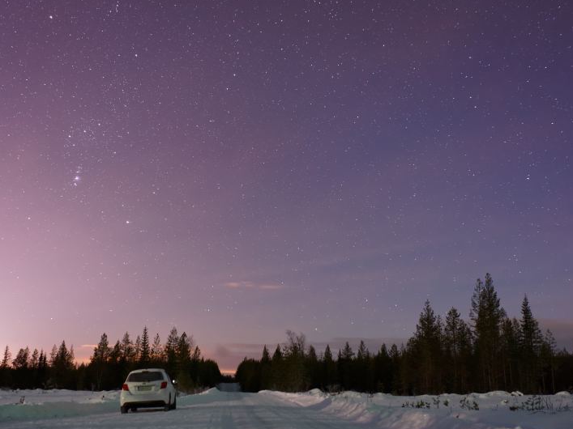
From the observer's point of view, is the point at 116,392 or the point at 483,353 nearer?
the point at 116,392

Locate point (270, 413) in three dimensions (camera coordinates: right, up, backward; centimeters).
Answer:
(-68, -790, -1886)

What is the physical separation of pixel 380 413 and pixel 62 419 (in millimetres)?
10732

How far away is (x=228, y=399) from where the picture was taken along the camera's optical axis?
36918mm

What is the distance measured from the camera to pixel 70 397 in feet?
130

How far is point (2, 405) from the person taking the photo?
17.5 metres

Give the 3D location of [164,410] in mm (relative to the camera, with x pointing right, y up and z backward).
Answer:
(-5185, -8337, -19880)

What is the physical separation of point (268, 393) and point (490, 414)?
54.2 m

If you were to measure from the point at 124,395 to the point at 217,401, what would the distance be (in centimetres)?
1350

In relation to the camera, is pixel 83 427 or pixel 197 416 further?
pixel 197 416

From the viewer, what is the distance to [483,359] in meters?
82.3

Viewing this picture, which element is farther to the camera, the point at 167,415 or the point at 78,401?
the point at 78,401

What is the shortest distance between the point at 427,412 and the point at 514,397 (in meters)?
14.5

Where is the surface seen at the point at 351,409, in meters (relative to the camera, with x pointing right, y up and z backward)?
(2.66, -8.19, -20.17)

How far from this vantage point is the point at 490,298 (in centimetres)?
8173

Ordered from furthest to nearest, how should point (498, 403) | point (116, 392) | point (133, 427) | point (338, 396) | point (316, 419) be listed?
point (116, 392) > point (338, 396) > point (498, 403) > point (316, 419) > point (133, 427)

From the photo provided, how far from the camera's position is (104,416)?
16791 millimetres

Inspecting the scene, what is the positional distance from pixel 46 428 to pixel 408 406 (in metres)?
14.2

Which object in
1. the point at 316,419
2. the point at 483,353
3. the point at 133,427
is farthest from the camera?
the point at 483,353

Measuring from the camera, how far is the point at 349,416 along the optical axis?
701 inches

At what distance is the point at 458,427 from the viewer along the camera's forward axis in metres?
11.9

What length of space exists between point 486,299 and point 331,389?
1836 inches

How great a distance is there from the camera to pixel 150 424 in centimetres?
1316
